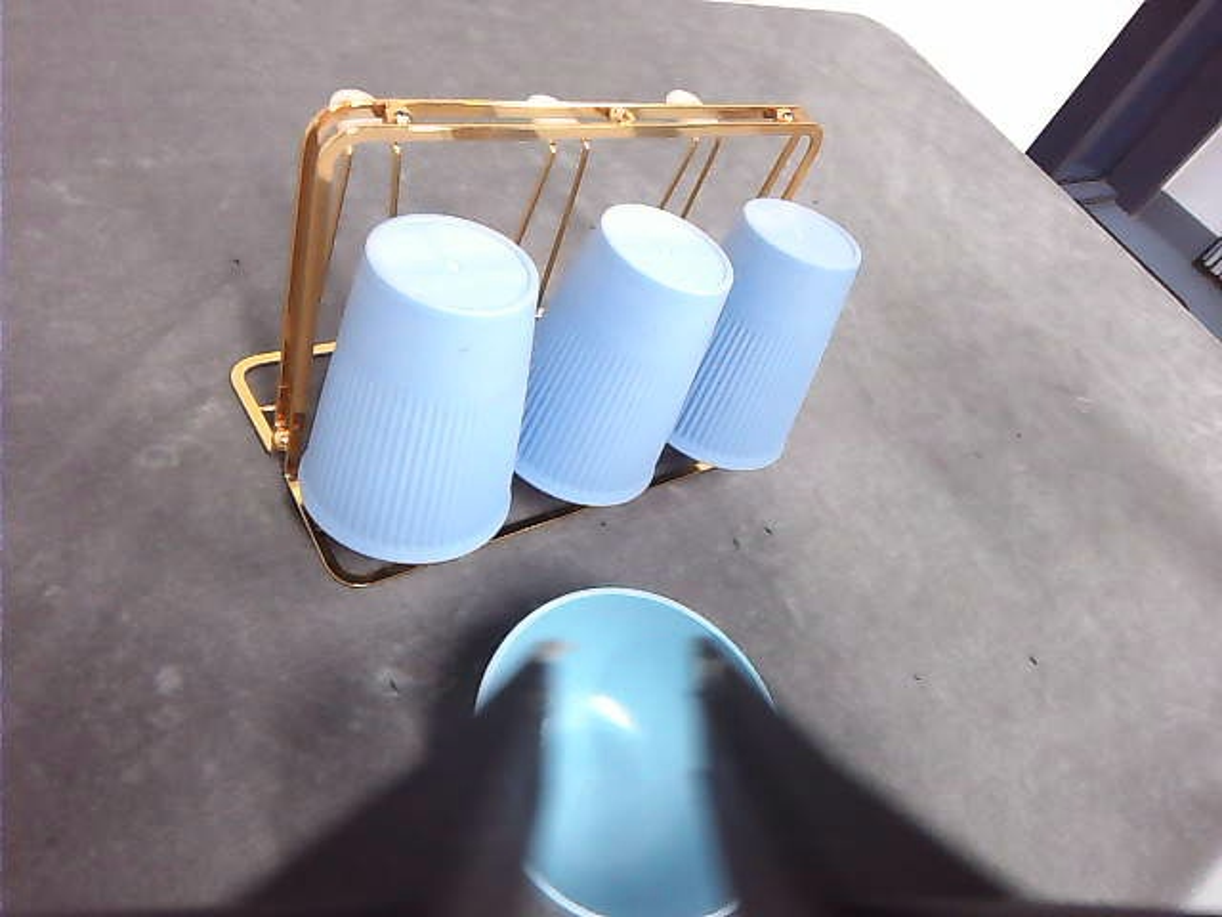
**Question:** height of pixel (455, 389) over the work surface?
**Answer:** 12.8cm

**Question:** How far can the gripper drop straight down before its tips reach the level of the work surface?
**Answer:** 22.9cm

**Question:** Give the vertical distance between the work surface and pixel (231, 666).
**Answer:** 0.0cm

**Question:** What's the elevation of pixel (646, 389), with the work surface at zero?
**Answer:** 11.5cm

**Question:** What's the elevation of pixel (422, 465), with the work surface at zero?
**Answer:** 9.6cm

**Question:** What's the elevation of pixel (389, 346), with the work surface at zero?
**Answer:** 13.4cm

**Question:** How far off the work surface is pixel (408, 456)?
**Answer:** 9.9cm

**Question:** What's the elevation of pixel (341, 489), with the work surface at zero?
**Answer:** 7.2cm

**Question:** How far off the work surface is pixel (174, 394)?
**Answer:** 0.0cm

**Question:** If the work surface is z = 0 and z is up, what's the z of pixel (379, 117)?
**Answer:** 17.2cm

